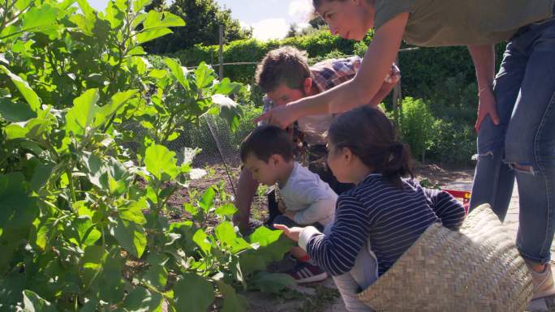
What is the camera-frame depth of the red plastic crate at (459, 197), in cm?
374.3
